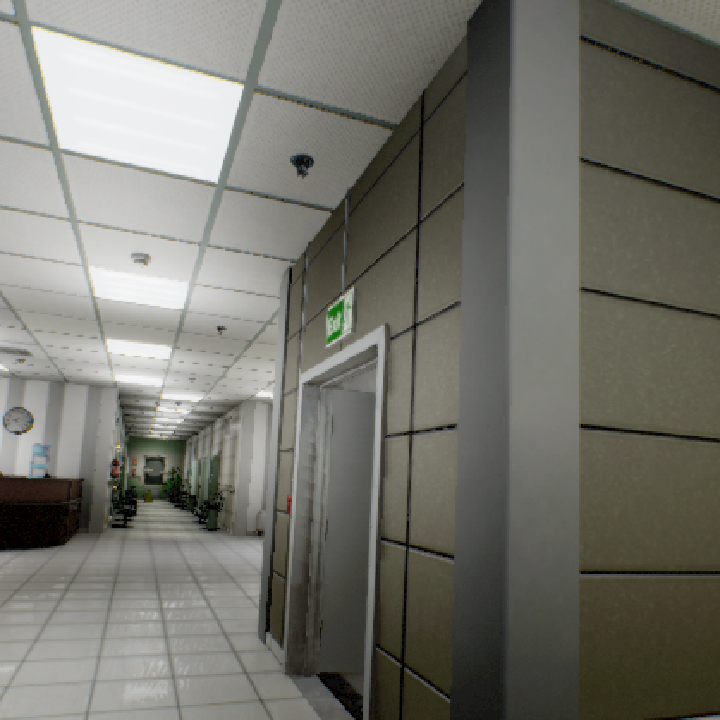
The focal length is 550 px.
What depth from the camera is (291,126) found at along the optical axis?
3150 mm

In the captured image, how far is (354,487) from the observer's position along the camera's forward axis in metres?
4.08

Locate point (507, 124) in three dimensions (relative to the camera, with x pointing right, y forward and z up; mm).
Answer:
(513, 2081, 815)

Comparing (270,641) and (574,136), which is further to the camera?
(270,641)

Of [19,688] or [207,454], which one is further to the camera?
[207,454]

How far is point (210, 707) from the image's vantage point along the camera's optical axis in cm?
303

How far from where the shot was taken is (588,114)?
2.26 m

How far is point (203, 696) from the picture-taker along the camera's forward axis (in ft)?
10.4

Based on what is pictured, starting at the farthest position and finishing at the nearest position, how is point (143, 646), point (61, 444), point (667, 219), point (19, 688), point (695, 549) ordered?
1. point (61, 444)
2. point (143, 646)
3. point (19, 688)
4. point (667, 219)
5. point (695, 549)

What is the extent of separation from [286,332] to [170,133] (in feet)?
6.70

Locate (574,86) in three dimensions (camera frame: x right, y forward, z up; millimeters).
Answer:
(784, 2211, 992)

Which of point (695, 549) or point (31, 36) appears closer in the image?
point (695, 549)

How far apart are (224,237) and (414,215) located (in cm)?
224

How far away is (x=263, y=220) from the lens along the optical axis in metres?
4.22

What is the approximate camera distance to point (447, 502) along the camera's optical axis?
2.13 metres

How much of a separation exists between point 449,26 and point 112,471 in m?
12.7

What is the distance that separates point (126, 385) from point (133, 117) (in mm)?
9922

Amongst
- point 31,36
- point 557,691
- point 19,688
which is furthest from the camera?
point 19,688

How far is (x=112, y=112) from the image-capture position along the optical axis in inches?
121

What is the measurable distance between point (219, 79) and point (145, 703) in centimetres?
347

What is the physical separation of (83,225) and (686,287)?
414cm

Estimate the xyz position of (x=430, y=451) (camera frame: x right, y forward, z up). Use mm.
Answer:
(290, 2308, -394)

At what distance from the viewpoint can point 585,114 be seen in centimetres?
225
